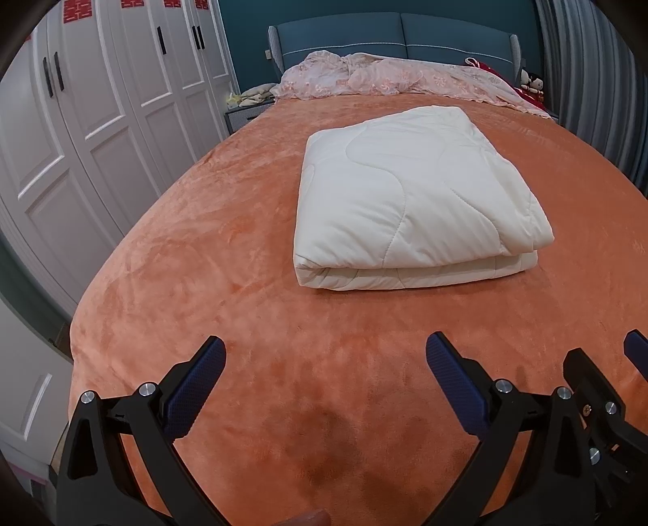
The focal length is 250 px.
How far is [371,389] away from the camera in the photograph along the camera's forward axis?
0.559ft

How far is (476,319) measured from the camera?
0.637ft

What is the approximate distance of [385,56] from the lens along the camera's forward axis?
123.3cm

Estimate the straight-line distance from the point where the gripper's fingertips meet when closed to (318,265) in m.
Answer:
0.075

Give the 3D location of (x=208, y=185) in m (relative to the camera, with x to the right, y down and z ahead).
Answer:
(-0.248, -0.165, 0.479)

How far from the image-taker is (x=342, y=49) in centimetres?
122.5

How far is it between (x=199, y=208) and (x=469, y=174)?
1.386ft

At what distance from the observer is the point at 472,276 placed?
0.695 feet

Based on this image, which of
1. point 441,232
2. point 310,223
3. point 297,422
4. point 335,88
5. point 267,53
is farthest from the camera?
point 267,53

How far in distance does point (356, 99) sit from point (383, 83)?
240mm

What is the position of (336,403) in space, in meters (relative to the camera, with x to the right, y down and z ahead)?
(0.009, 0.106, 0.167)

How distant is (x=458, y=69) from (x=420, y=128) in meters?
1.459

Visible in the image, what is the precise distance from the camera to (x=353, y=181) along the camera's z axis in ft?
0.693

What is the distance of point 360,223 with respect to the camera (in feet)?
0.630

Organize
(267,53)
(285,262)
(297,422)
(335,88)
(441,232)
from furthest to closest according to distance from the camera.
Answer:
(267,53) > (335,88) > (285,262) > (441,232) > (297,422)

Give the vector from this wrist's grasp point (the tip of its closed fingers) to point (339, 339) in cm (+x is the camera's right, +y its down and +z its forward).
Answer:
(1.3, 3.1, 7.5)

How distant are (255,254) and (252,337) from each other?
0.379 feet

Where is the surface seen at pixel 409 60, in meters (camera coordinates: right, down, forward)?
(0.513, -1.214, 1.072)

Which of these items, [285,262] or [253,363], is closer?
[253,363]

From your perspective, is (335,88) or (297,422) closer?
(297,422)

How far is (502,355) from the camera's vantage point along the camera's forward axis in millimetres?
164

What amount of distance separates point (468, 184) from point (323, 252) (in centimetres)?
13.7

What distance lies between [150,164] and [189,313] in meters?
1.172

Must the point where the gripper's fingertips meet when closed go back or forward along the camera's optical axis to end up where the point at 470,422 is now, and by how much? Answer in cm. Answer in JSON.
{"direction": "back", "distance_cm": 7.1}

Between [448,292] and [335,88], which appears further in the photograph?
[335,88]

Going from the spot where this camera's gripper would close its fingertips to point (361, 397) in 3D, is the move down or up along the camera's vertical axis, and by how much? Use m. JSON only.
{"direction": "down", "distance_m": 0.067}

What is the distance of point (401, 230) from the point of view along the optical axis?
0.612ft
